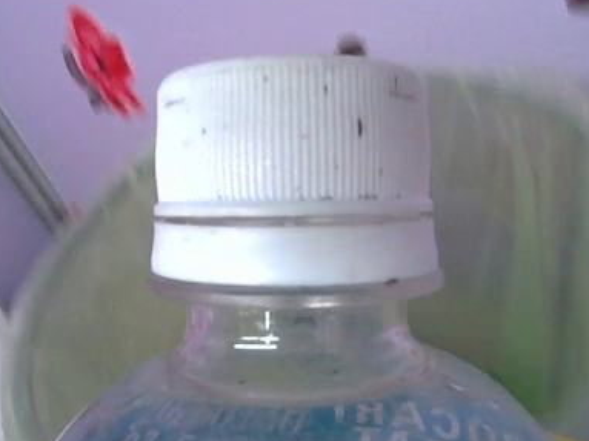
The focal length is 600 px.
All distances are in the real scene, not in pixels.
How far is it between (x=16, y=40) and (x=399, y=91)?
0.651 meters

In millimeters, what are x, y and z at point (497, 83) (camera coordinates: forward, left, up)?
(289, -98, 66)

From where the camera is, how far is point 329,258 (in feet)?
0.216

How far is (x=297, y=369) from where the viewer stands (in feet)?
0.221

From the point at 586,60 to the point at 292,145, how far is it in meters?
0.419

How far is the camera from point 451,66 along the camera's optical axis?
459 mm

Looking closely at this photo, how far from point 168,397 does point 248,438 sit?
0.042 feet

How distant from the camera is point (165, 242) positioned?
71mm

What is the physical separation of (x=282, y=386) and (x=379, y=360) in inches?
0.48

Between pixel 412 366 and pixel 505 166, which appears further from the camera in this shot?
pixel 505 166

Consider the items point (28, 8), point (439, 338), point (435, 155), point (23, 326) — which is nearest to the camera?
point (23, 326)

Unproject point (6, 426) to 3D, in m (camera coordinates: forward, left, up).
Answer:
(0.222, 0.108, -0.077)

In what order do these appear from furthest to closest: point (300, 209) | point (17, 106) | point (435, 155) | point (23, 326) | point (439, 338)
1. point (17, 106)
2. point (439, 338)
3. point (435, 155)
4. point (23, 326)
5. point (300, 209)

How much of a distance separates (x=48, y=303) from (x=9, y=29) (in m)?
0.444

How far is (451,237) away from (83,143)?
1.584 ft

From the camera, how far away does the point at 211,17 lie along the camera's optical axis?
0.510 metres

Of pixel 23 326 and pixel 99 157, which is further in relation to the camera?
pixel 99 157

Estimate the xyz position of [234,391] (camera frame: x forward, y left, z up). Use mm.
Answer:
(66, 7, -19)

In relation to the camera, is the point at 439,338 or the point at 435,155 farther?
the point at 439,338

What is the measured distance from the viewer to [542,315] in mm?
339

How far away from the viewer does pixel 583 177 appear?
0.254 metres

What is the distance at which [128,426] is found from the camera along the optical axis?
0.067 m

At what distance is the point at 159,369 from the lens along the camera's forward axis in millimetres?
76
